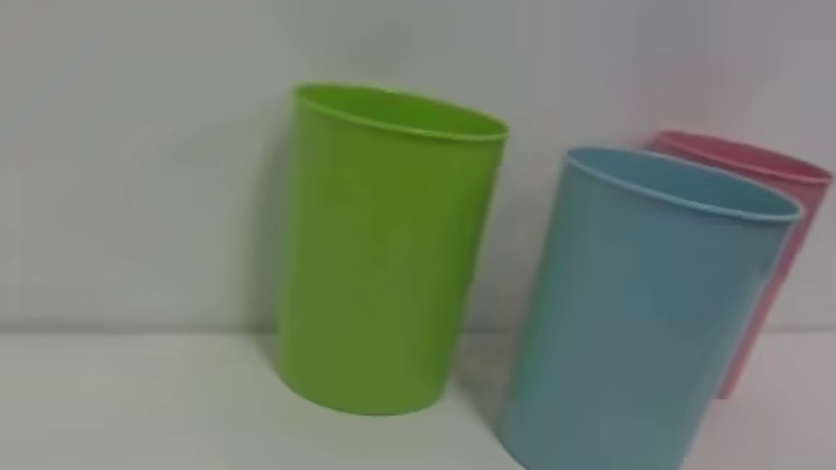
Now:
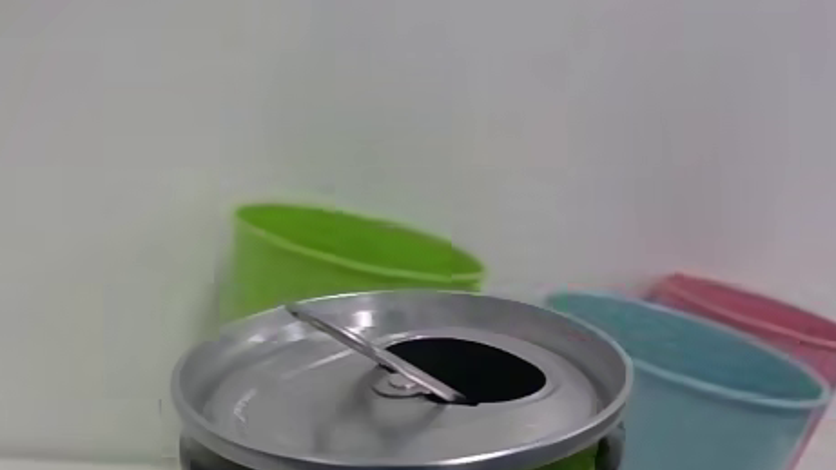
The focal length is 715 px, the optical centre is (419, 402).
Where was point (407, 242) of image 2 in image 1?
[433, 111]
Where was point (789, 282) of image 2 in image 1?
[771, 129]
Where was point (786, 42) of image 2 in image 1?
out of view
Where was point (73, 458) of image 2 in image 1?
[157, 327]
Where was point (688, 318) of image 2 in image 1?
[685, 161]
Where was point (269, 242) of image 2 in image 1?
[332, 114]
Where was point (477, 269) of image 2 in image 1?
[501, 131]
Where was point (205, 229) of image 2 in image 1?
[257, 111]
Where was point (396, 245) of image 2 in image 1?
[424, 116]
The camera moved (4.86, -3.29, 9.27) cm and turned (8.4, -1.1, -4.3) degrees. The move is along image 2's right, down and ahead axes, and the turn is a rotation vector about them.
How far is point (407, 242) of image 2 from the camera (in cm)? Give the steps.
In image 1: (433, 111)
Lens distortion: small
Without the rotation = (433, 111) rotated by (-8.4, 1.1, 4.3) degrees = (463, 229)
Disparity in x = 463 - 407 = 56 px
Pixels from centre = 463 - 419 = 44 px
Depth = (focal length × move right - pixels from centre × move ahead) / disparity = (715 × 4.86 - 44 × 9.27) / 56 = (3474.9 - 407.88) / 56 = 3067.02 / 56 = 54.8 cm
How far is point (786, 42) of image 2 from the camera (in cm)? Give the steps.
In image 1: out of view, so can't triangulate
Depth by eye ≈ 57.0 cm
